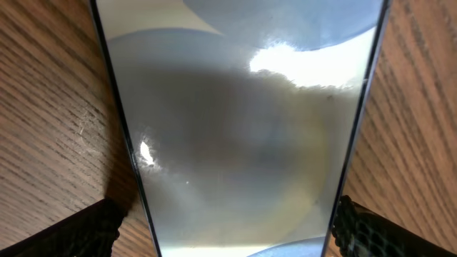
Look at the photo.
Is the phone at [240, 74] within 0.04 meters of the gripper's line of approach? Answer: no
